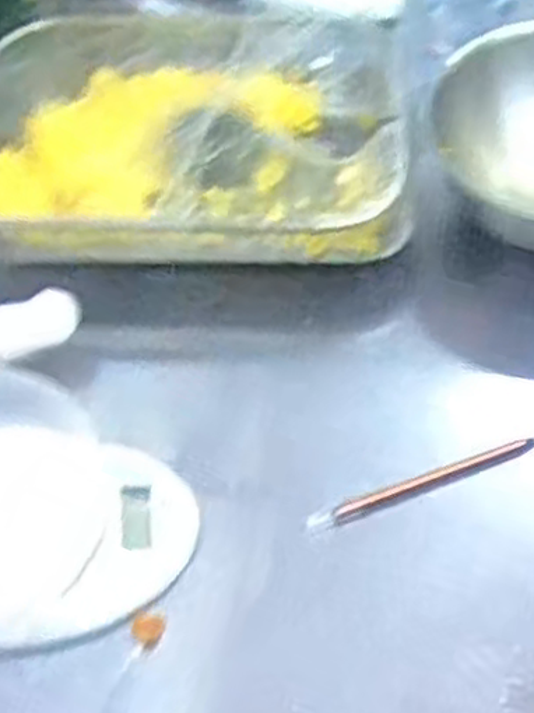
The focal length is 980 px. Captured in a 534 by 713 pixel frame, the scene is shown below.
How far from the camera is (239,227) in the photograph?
0.602 m

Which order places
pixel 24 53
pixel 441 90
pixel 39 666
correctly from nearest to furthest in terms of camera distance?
pixel 39 666 < pixel 441 90 < pixel 24 53

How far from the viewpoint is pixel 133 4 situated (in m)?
0.736

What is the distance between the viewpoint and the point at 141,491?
542 mm

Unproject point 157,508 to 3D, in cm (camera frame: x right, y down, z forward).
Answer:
(-6.0, 8.3, 53.6)

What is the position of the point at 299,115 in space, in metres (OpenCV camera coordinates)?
(0.024, -0.173, 0.711)

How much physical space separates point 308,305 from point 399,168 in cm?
11.6

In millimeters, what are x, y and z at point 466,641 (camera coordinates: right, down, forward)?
(102, 146, 491)

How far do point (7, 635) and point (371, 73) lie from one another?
45.9 centimetres

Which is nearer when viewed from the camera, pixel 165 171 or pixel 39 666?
pixel 39 666

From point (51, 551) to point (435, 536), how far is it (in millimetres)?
207

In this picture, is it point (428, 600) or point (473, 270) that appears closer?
point (428, 600)

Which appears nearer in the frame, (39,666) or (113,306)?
(39,666)

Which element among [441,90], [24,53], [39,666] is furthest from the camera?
[24,53]

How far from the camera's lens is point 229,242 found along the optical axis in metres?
0.610

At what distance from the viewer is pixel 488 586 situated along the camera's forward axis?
507mm

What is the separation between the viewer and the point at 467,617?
19.62 inches

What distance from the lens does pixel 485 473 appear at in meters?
0.549

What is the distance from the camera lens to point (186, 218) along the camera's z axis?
60.2cm

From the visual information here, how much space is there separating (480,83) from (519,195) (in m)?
0.080

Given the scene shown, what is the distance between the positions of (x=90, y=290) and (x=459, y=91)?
0.280 meters

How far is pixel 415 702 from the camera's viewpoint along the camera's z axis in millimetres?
478

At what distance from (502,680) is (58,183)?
1.404 ft
